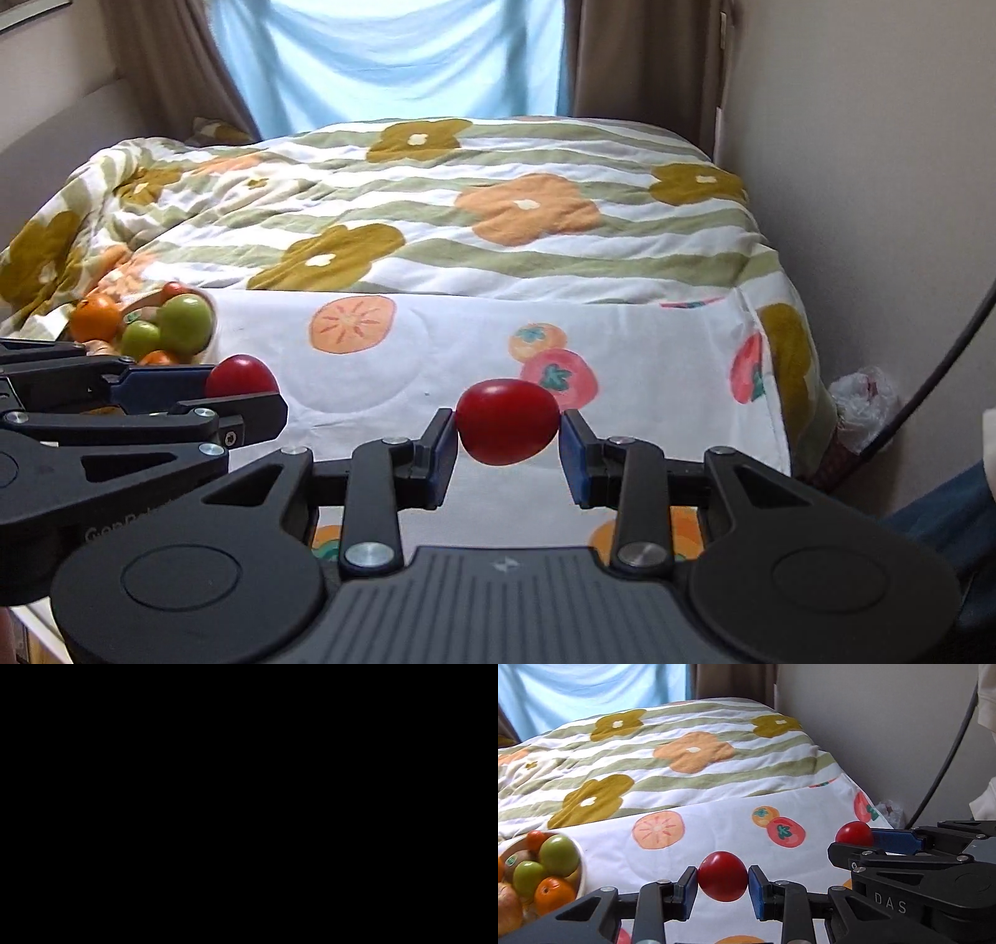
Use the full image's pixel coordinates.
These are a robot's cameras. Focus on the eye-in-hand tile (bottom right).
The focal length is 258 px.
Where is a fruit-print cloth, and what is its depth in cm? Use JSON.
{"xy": [714, 840], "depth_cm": 36.3}
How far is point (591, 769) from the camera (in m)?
0.828
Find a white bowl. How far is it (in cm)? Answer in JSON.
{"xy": [579, 868], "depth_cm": 28.3}
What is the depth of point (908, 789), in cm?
70.9
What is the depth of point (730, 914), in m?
0.281
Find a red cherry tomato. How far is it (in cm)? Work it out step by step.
Position in the image: (722, 881)
Endpoints: (722, 851), (722, 901)
Span in the image = 901 - 851 = 50 px
Actual span ≈ 3.0 cm
Depth = focal length * actual span / span in the image = 258 * 3.0 / 50 = 15.5 cm
